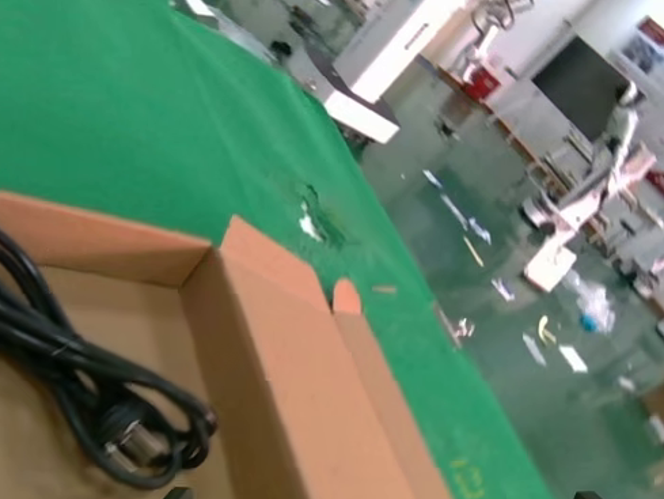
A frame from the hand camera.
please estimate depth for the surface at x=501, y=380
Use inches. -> Roughly 98.8 in.
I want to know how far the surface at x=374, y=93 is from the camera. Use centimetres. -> Roughly 316.4 cm.
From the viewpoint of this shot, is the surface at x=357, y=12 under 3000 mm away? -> No.
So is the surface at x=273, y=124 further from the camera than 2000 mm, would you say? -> No.
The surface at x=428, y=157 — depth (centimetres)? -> Roughly 462.4 cm.
